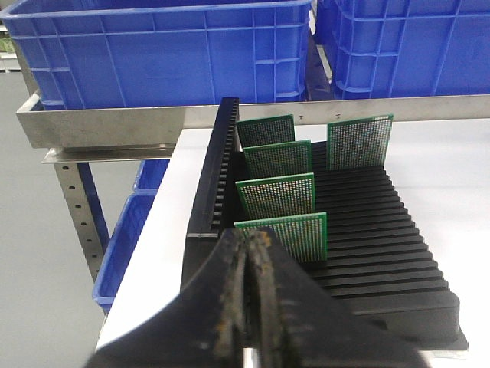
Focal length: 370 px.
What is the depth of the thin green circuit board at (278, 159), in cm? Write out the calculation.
Actual span: about 6.0 cm
Endpoints: (246, 163), (311, 155)
Span in pixels = sqrt((311 - 246)^2 + (163 - 155)^2) = 65 px
Distance from the camera = focal length * actual span / span in pixels = 370 * 6.0 / 65 = 34.2 cm
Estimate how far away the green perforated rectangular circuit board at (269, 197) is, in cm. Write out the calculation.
Actual span: about 5.9 cm
Endpoints: (241, 201), (314, 192)
Span in pixels = sqrt((314 - 241)^2 + (201 - 192)^2) = 74 px
Distance from the camera = focal length * actual span / span in pixels = 370 * 5.9 / 74 = 29.5 cm
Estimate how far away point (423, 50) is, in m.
0.527
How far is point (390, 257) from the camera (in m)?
0.289
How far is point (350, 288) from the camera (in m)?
0.270
